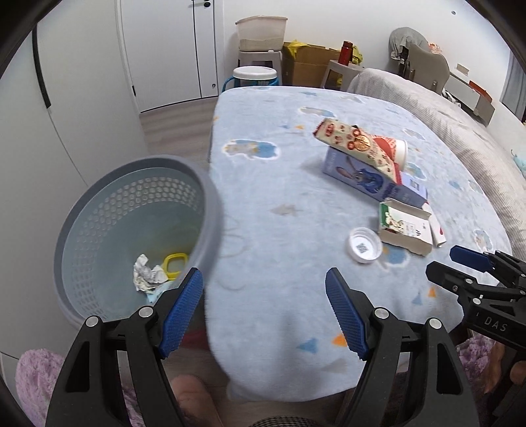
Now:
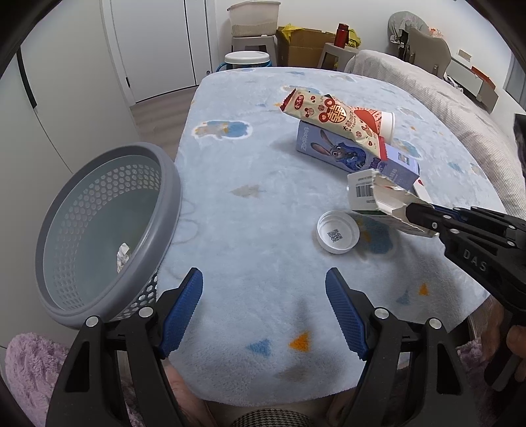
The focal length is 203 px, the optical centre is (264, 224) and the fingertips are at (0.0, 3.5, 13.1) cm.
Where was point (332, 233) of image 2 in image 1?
[360, 246]
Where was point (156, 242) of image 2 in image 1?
[208, 255]
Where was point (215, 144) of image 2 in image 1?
[248, 163]
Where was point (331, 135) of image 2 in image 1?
[355, 161]
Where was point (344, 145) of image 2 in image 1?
[365, 170]
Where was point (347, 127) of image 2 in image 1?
[371, 156]
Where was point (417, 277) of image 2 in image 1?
[426, 282]
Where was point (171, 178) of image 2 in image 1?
[214, 194]
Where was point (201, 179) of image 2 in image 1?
[239, 197]
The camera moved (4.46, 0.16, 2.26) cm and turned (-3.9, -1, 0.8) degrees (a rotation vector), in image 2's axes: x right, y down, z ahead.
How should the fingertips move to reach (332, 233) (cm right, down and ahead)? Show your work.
In image 1: (360, 246)
Lens distortion: too large to triangulate
Estimated depth ~ 17.9 cm
Right of the camera ~ 6.3 cm
Down from the camera ~ 0.9 cm
From the fingertips = (right, down, depth) - fingertips = (6.3, 0.9, 17.9) - (0.0, 3.5, 13.1) = (6.3, -2.6, 4.8) cm
Is that point where the fingertips would close? no
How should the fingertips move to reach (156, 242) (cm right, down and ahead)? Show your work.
In image 1: (208, 255)
Lens distortion: too large to triangulate
Estimated depth ~ 15.6 cm
Right of the camera ~ -9.2 cm
Down from the camera ~ 1.6 cm
From the fingertips = (right, down, depth) - fingertips = (-9.2, 1.6, 15.6) - (0.0, 3.5, 13.1) = (-9.2, -1.9, 2.5) cm
Is that point where the fingertips would close? no
